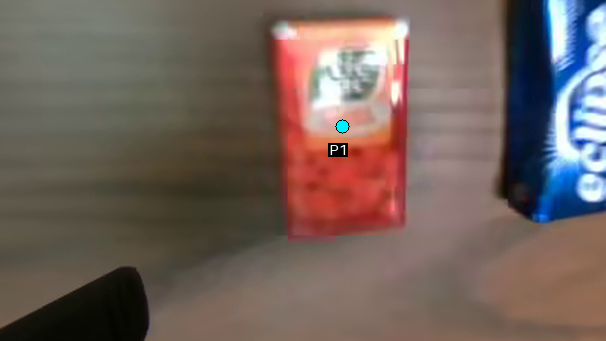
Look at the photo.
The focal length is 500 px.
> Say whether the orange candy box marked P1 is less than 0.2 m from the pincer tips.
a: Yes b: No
a
